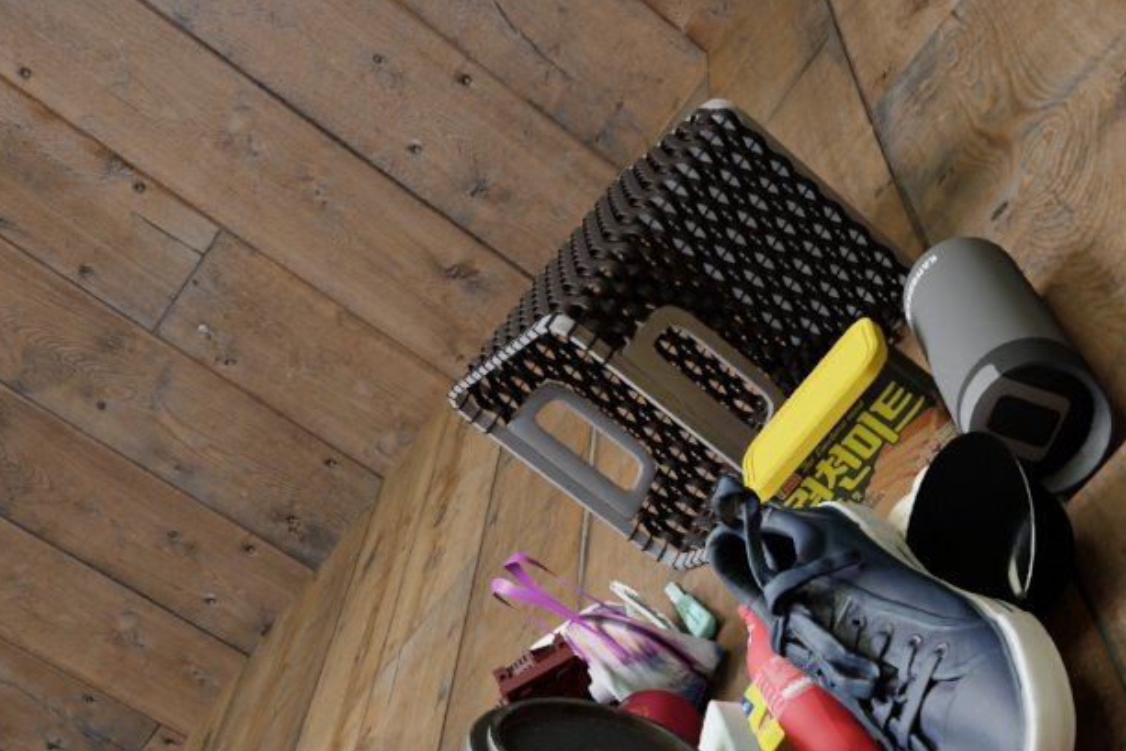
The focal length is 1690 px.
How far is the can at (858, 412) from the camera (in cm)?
110.5
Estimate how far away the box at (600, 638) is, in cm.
136.8
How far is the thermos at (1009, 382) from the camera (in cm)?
103.3
